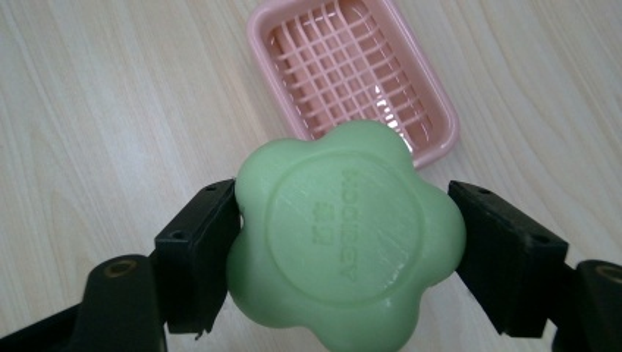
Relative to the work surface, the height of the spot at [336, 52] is 0.016 m.
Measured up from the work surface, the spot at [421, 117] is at 0.018 m.
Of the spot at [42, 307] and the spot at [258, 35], the spot at [42, 307] is lower.
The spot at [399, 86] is 0.017 m above the work surface.
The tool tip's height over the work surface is 0.086 m.
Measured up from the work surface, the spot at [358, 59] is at 0.015 m.
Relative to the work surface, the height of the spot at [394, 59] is 0.019 m.
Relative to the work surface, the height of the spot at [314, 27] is 0.019 m.
